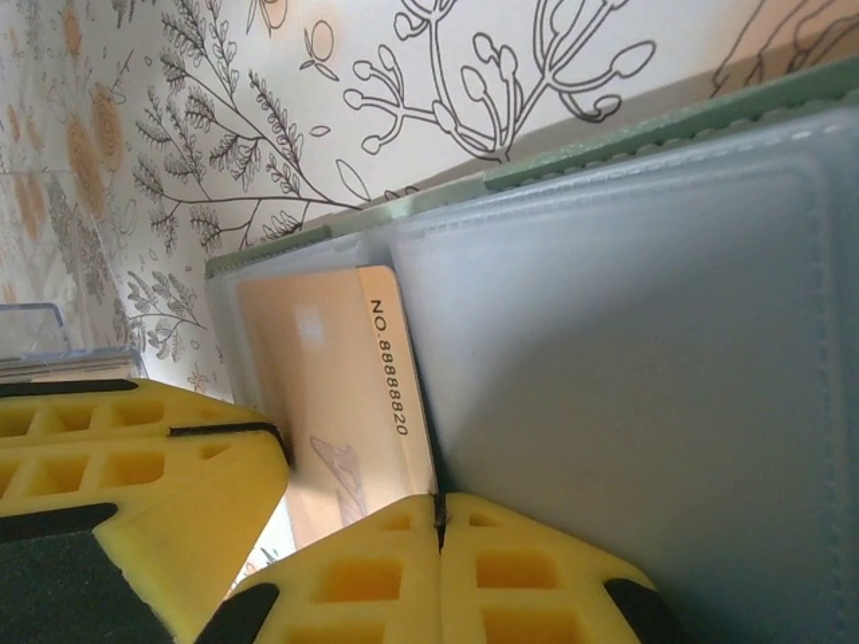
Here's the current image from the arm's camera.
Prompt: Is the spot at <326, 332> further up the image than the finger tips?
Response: Yes.

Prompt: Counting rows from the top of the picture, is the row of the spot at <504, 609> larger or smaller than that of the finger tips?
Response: The row number is larger for the spot at <504, 609>.

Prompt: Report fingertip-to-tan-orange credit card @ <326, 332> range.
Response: The tan-orange credit card @ <326, 332> is 43 millimetres away.

